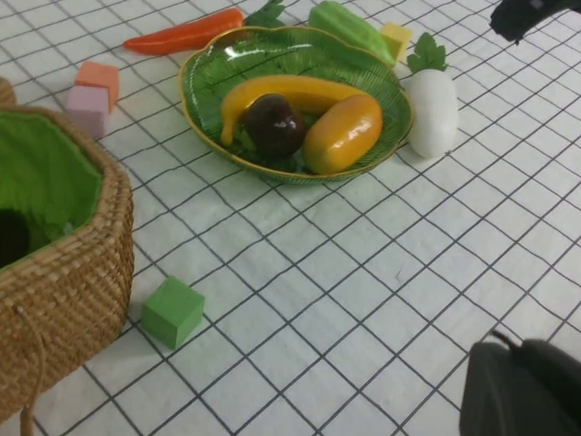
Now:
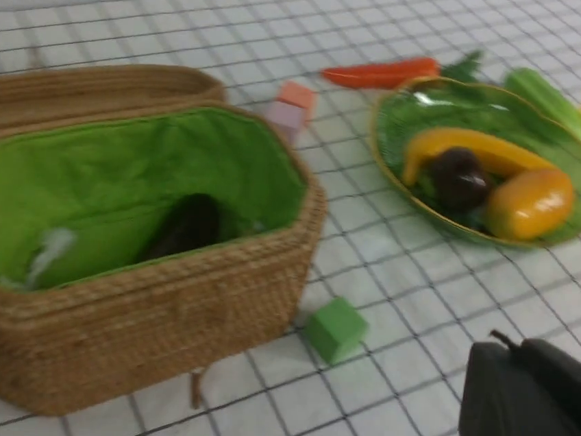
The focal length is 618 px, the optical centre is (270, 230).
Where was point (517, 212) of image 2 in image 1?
[333, 145]
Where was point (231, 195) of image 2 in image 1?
[36, 201]
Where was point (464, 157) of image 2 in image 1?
[275, 104]
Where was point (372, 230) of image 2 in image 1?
[199, 199]
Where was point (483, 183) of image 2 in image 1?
[296, 125]
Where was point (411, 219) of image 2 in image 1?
[236, 177]
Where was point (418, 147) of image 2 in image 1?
[233, 102]
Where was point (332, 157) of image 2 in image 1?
[148, 133]
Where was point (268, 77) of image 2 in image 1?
[67, 62]
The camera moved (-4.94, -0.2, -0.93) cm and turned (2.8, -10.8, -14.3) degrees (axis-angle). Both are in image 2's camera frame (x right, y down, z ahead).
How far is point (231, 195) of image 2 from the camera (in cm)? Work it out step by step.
Same point in image 1: (36, 201)
Lens distortion: small
Without the rotation = (36, 201) rotated by (-2.8, 10.8, 14.3) degrees = (171, 192)
Disparity in x = 171 - 231 = -60 px
Pixels from centre = 171 - 270 = -99 px
Depth = (focal length · move right - pixels from centre · move ahead) / disparity = (618 · (-4.94) - (-99) · (-0.93)) / (-60) = (-3052.92 - 92.07) / (-60) = -3144.99 / (-60) = 52.4 cm
